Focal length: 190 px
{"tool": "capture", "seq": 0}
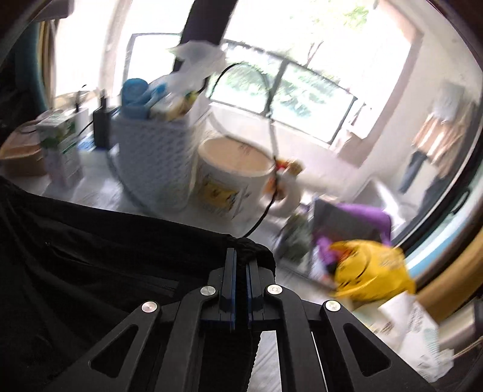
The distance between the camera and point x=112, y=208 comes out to eight inches.
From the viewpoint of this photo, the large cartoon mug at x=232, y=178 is seven inches away.
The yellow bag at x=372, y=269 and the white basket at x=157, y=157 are ten inches apart.
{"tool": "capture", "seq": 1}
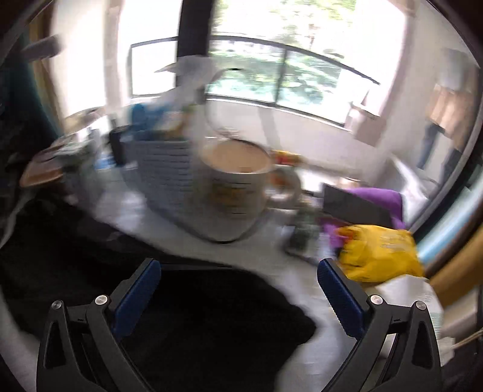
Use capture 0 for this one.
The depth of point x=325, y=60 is forty-seven inches.
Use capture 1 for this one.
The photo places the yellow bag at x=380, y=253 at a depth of six inches.
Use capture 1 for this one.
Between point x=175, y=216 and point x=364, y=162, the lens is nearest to point x=175, y=216.
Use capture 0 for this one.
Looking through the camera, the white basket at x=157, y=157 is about seven inches away.
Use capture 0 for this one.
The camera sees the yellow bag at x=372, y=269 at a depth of six inches.
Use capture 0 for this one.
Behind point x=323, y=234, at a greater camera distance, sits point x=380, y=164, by fifty-one inches.
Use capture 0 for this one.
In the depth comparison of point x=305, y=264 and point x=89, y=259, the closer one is point x=89, y=259.
